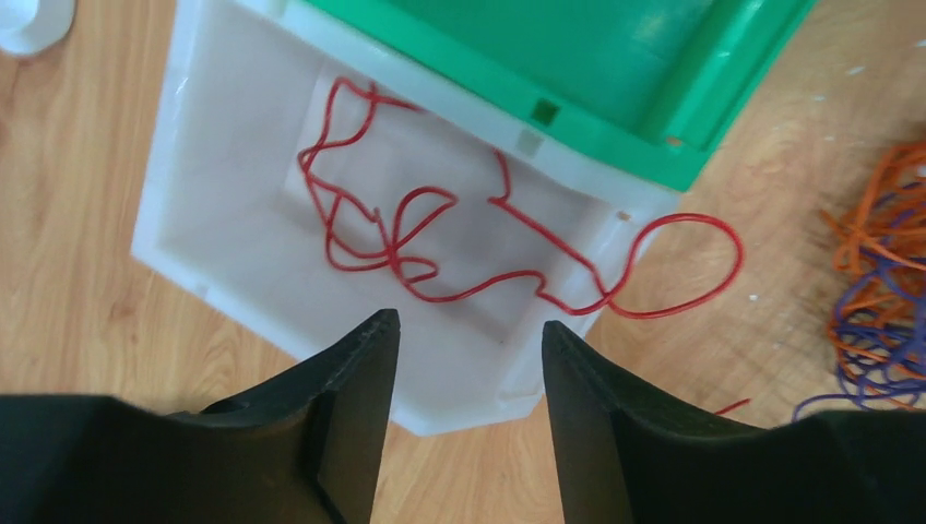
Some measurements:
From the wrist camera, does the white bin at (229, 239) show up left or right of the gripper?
Left
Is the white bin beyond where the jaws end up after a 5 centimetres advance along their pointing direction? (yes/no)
Yes
